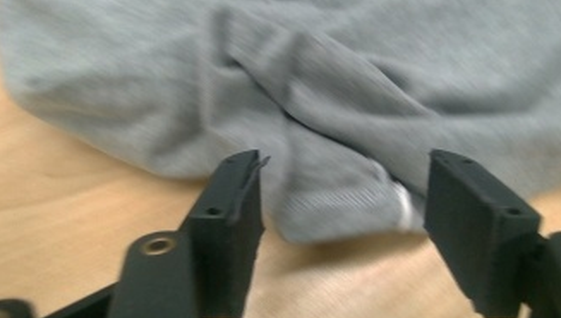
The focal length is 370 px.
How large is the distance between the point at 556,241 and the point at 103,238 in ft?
0.48

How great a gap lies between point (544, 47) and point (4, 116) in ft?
0.83

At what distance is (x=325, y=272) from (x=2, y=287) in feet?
0.39

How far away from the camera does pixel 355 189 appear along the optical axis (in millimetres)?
122

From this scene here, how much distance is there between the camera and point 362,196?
4.67 inches

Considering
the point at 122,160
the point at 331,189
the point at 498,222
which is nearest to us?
the point at 498,222

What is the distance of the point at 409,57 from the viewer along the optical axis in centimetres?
16.3

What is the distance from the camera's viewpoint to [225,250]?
0.239ft

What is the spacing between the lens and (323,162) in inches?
5.15

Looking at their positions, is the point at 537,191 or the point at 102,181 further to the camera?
the point at 102,181

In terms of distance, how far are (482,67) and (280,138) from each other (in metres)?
0.10

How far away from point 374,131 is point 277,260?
0.194 ft

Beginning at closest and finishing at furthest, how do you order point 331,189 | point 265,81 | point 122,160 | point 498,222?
point 498,222, point 331,189, point 265,81, point 122,160

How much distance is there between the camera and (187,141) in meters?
0.15

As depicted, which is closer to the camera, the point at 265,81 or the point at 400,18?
the point at 265,81

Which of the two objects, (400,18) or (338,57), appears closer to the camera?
(338,57)

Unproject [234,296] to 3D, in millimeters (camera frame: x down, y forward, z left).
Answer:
(28, 75, 9)

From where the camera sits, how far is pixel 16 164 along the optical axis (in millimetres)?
172

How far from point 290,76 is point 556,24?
4.99 inches

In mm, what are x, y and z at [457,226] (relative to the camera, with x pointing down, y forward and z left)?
(15, 82, -40)

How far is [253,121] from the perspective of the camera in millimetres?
145

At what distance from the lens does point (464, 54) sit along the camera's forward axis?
0.16 metres

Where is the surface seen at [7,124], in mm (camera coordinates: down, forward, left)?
(-16, 185, 129)
